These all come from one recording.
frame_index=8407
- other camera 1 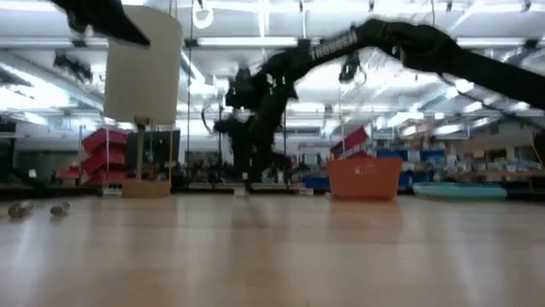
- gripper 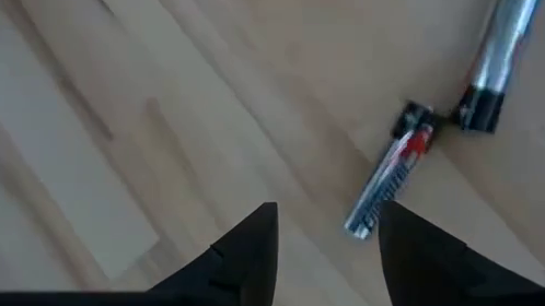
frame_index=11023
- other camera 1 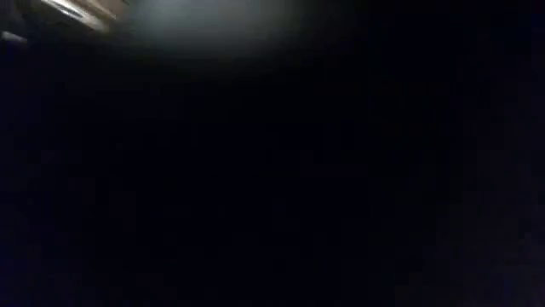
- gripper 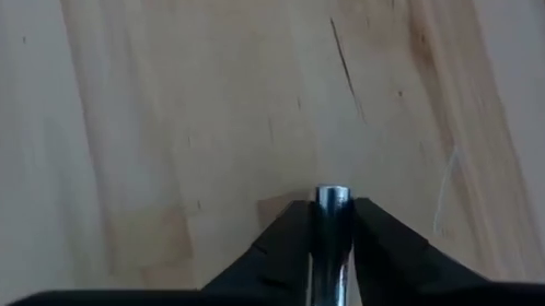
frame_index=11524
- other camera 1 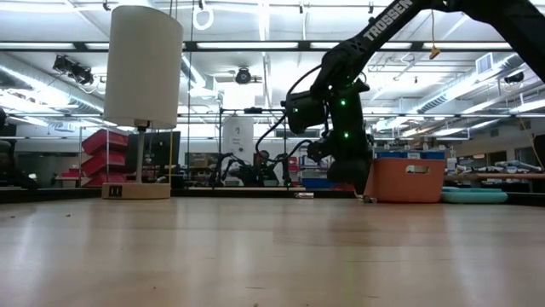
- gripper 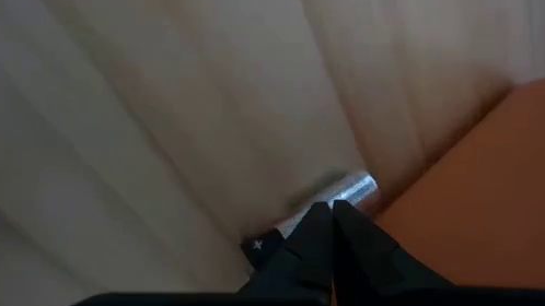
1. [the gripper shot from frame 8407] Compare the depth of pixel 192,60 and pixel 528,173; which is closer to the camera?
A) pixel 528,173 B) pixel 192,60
A
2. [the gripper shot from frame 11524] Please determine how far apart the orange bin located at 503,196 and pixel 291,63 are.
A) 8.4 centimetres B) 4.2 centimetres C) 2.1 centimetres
A
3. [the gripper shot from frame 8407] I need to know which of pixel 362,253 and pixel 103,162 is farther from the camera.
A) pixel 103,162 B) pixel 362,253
A
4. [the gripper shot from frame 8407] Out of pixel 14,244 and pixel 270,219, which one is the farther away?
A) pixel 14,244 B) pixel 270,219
A
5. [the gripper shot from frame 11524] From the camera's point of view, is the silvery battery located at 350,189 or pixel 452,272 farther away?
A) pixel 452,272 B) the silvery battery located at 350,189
B
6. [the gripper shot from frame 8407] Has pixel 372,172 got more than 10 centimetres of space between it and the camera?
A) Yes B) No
A
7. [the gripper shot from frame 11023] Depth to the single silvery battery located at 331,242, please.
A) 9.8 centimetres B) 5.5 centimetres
A
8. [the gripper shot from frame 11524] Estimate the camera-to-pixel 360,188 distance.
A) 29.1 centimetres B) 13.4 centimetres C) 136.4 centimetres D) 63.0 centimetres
B
